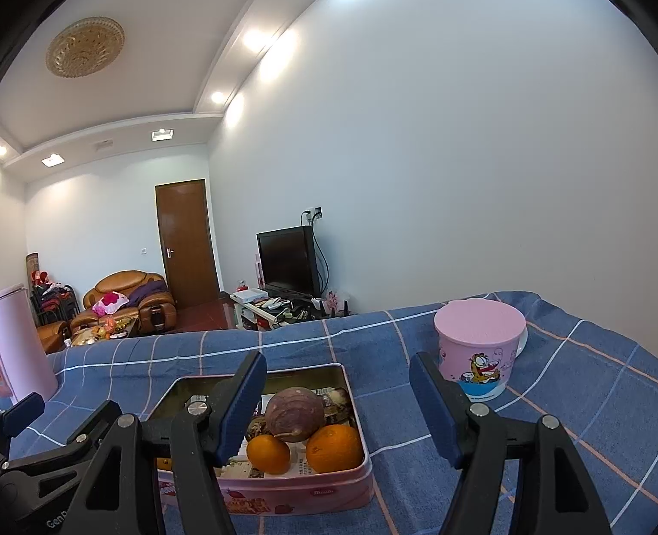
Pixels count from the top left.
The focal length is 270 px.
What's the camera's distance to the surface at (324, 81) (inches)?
Looks like 56.1 in.
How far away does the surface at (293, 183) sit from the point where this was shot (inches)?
74.4 in.
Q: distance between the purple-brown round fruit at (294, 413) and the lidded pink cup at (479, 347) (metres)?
Approximately 0.171 m.
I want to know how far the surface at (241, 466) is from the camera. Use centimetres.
Estimated at 17.6 cm.
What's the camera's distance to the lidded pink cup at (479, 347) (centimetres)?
Approximately 20.5 cm.
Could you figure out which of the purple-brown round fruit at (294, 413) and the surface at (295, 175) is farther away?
The surface at (295, 175), I'd say.
